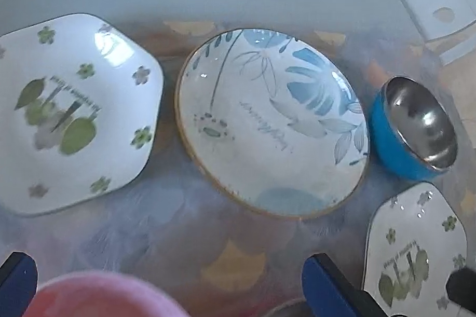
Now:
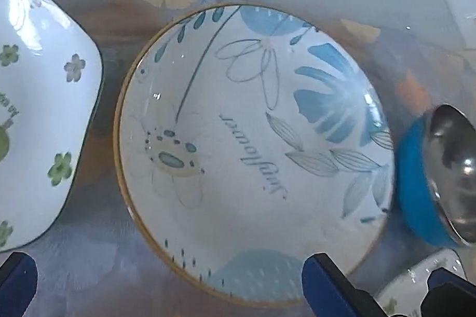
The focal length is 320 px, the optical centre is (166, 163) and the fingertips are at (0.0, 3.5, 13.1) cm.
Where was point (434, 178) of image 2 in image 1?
[399, 128]
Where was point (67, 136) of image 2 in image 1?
[142, 119]
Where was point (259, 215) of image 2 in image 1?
[276, 164]
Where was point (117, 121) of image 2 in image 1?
[177, 107]
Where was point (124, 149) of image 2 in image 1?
[184, 124]
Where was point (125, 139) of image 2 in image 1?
[183, 118]
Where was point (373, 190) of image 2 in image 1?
[354, 142]
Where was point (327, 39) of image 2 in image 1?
[305, 45]
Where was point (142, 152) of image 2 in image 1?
[193, 127]
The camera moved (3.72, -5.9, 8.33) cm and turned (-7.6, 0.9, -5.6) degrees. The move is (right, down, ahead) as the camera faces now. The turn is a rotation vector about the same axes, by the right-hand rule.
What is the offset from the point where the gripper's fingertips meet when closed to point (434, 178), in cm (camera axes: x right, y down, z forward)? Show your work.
In image 1: (399, 128)
Lens distortion: too large to triangulate
Depth: about 16.5 cm
Right of the camera: about 18.7 cm
Down from the camera: about 1.1 cm
Offset = (right, down, depth) - fingertips = (18.7, 1.1, 16.5) - (0.0, 3.5, 13.1) = (18.7, -2.4, 3.4) cm
Between the fingers? no
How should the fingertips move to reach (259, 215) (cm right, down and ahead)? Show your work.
In image 1: (276, 164)
Lens distortion: small
Without the rotation = (276, 164) rotated by (7.6, -0.9, 5.6) degrees = (273, 132)
Disparity in y = 132 - 215 = -83 px
Pixels from centre = 132 - 163 = -31 px
Depth = (focal length * move down - pixels from centre * move ahead) / disparity = (320 * (-5.9) - (-31) * 8.33) / (-83) = (-1888 - (-258.23)) / (-83) = -1629.77 / (-83) = 19.6 cm
Right of the camera: about 5.9 cm
Down from the camera: about 3.3 cm
Offset = (right, down, depth) - fingertips = (5.9, 3.3, 19.6) - (0.0, 3.5, 13.1) = (5.9, -0.2, 6.5) cm
Between the fingers? no
